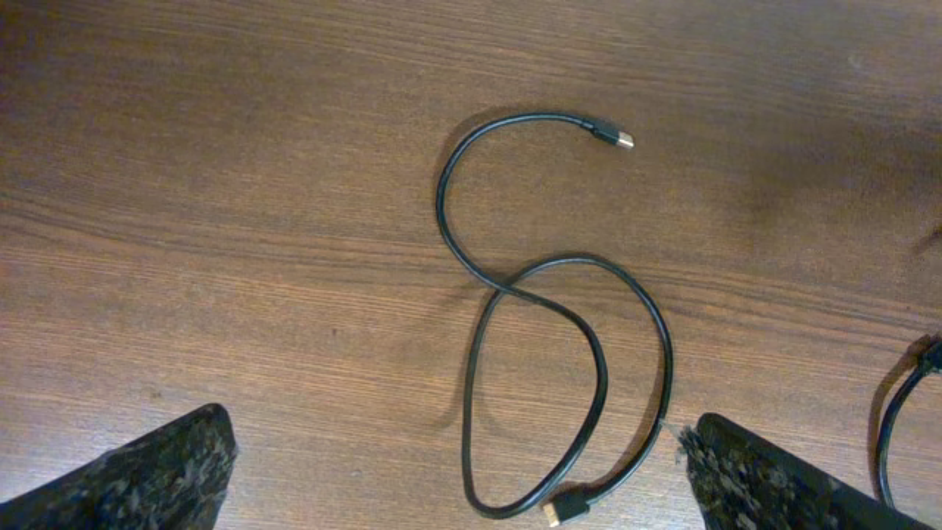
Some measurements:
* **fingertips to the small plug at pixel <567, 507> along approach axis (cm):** 13.3
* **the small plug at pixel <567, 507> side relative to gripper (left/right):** right
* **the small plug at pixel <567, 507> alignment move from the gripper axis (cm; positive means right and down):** 6.1, 19.9
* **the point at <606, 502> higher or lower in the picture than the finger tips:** lower
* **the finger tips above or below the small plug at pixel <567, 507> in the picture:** above
